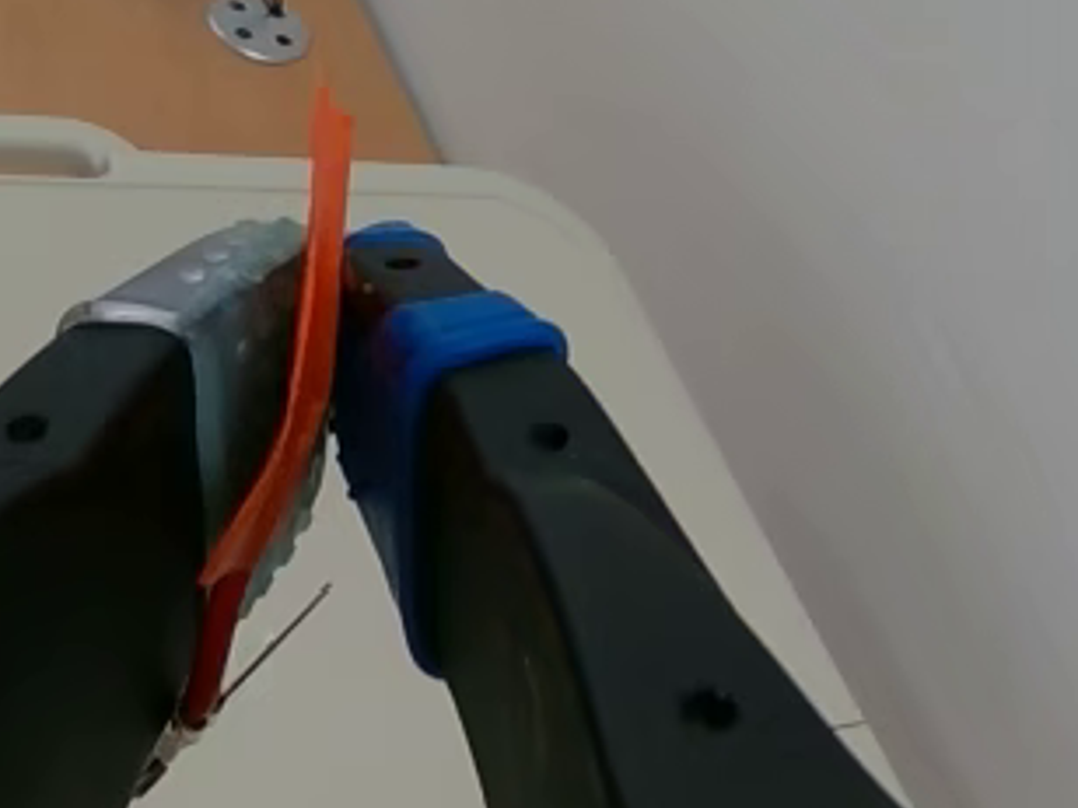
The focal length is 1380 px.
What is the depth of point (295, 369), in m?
0.12
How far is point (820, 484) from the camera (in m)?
0.69
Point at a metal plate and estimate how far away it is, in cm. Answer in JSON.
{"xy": [267, 36], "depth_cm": 96.4}
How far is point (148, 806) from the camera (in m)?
0.37
